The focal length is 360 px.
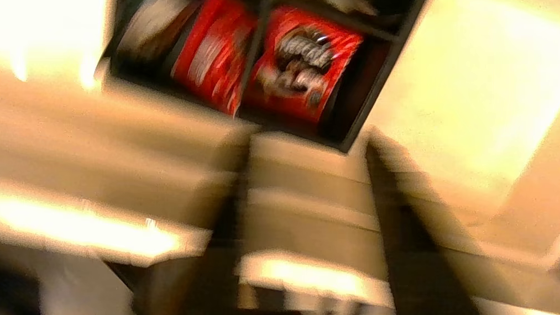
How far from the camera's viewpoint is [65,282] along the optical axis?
37.4 centimetres

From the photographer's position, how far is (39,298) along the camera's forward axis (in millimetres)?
375

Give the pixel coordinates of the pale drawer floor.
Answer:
(474,69)

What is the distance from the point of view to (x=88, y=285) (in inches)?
14.91

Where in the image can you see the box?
(275, 57)

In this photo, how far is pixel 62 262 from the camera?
368 mm

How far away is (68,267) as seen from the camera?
37.0cm

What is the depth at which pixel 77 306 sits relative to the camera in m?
0.382
